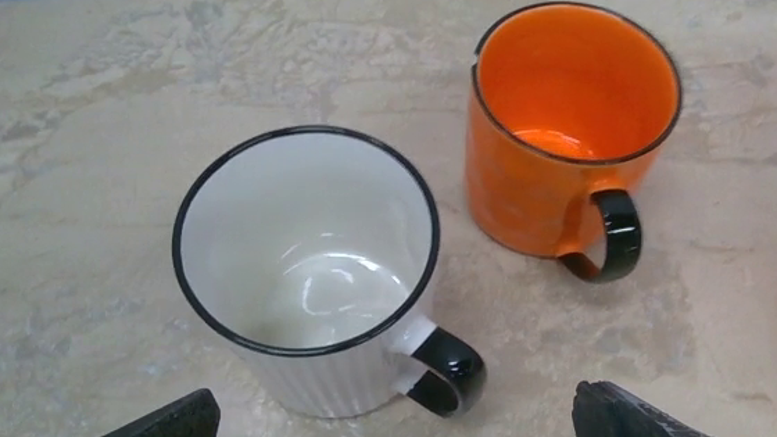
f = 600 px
From the camera's spot, on which side of the white mug located at (307, 224) should I tell someone to look for the orange mug located at (576, 81), left or right?
Answer: right
Camera's-eye view: which sideways move, right or left, would risk hitting the white mug located at (307, 224)?
Answer: left
If someone crossed the orange mug located at (576, 81) over to the gripper's opposite side, would it move left or right as seen by the camera?
Answer: left
